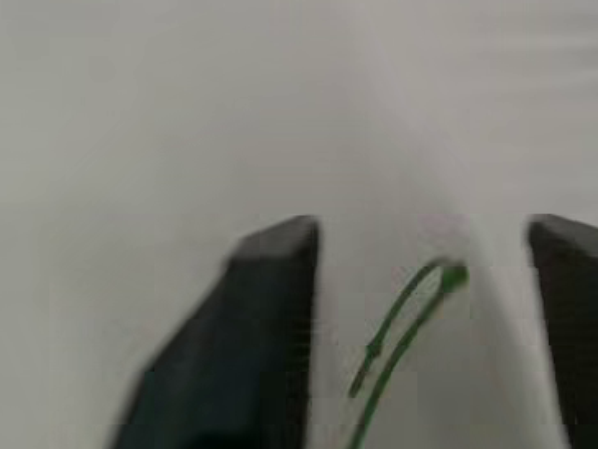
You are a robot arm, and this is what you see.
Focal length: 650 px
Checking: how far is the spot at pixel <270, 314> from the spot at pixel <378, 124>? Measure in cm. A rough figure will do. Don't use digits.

Ten centimetres

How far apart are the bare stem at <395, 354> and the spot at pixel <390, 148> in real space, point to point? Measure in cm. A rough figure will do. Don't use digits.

Six centimetres

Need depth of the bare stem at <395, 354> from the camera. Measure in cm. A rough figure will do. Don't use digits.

Twelve centimetres

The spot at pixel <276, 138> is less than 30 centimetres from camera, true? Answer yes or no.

Yes

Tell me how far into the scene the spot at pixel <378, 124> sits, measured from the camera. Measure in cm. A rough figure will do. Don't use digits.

Sixteen centimetres

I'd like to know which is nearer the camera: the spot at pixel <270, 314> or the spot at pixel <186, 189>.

The spot at pixel <270, 314>

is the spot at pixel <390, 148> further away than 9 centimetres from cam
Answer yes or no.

Yes

